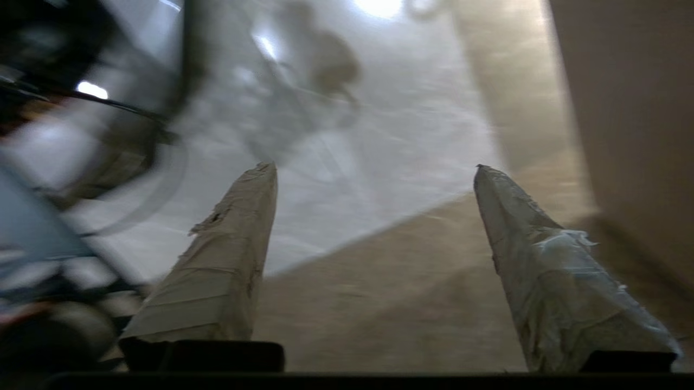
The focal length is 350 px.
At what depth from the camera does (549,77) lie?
0.69m

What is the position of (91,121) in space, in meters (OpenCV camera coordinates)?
(-0.366, -0.109, 0.493)

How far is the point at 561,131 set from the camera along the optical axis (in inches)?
29.06

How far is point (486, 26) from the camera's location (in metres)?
0.65

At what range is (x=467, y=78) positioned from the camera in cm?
69.5

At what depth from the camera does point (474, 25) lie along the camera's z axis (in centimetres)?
65.5

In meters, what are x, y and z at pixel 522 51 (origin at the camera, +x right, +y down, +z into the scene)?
(0.339, -0.284, 0.672)

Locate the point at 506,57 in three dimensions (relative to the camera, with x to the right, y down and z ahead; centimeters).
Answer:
(31.0, -27.4, 67.8)

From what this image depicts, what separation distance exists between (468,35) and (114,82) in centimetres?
60.1

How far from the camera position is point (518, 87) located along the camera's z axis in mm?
702

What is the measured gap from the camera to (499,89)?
704mm

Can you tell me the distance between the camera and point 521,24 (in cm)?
65.2

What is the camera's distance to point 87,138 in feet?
1.65
